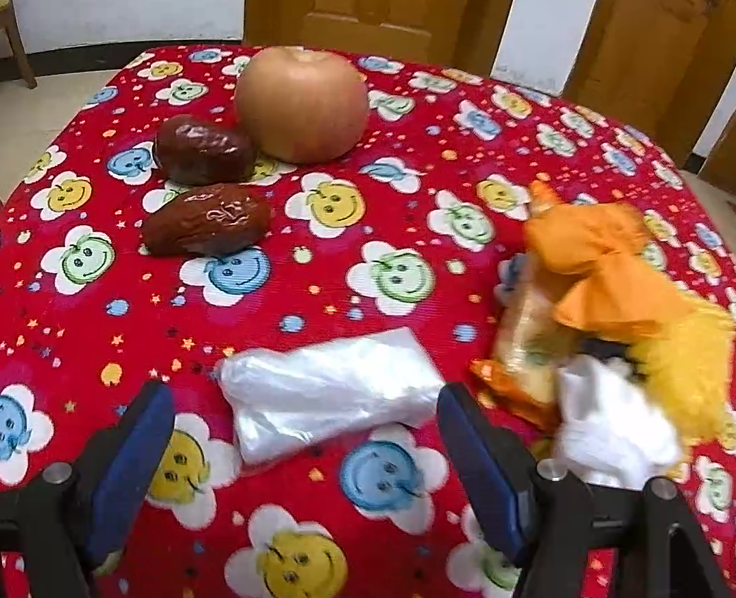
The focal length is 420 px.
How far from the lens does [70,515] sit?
2.19 inches

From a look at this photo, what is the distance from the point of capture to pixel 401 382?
5.28 inches

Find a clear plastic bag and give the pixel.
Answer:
(326, 391)

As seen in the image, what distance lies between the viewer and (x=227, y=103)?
9.91 inches

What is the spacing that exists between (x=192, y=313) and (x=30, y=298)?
3.12 inches

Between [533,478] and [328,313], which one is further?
[328,313]

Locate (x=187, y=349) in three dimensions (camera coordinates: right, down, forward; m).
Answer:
(-0.068, 0.020, 0.149)

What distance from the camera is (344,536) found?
0.397 feet

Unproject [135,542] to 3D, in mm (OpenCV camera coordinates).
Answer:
(-71, 80, 104)

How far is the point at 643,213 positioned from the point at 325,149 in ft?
0.810

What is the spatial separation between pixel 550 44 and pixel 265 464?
1800mm

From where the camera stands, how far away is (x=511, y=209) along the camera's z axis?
237 millimetres

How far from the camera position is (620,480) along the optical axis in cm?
11.0

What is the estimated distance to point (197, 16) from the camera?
3.988ft

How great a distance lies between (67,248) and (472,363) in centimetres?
19.0

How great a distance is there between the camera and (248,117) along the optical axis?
0.659 feet

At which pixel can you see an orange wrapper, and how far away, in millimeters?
(599, 266), 133 millimeters

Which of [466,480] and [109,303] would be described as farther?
[109,303]
